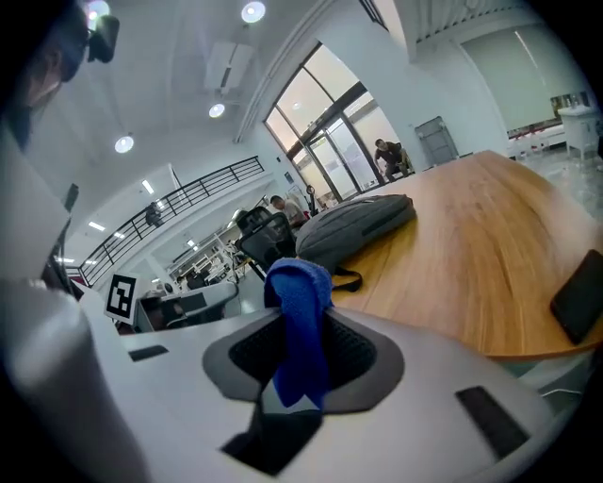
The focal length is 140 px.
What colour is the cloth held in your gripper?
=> The cloth is blue.
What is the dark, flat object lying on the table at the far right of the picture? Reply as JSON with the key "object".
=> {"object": "smartphone"}
Check which of pixel 198,297 and the backpack near 358,230 is farther from the camera.
=> The backpack near 358,230.
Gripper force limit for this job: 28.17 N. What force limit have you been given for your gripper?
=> 28.17 N
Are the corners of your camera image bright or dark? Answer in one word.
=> Dark
How far do you reckon pixel 198,297 is from the backpack near 358,230?
=> ~38.5 centimeters.
Which is further into the scene, pixel 314,218 or pixel 354,119?
=> Pixel 354,119.
